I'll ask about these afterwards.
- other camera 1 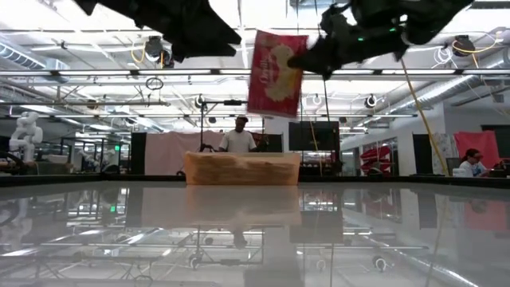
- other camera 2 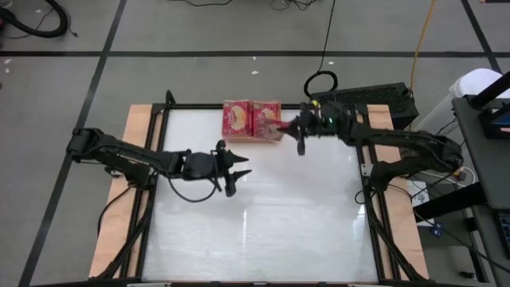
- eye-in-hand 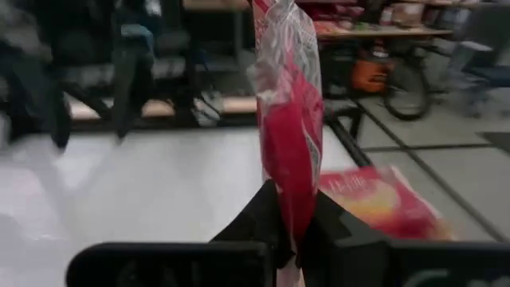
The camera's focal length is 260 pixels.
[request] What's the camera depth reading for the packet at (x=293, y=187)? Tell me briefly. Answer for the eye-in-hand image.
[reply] 0.07 m from the camera.
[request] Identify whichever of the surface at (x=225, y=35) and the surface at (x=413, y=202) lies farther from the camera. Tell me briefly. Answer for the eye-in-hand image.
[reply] The surface at (x=225, y=35), it's more distant.
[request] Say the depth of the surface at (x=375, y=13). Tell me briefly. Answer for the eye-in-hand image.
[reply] The camera is 3.10 m from the surface at (x=375, y=13).
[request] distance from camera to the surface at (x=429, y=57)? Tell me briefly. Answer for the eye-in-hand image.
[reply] Roughly 3.25 m.
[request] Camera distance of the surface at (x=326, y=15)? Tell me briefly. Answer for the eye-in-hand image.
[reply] Looks like 3.32 m.
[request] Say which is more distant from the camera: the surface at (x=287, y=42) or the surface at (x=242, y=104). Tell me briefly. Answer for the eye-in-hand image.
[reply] The surface at (x=242, y=104), by depth.
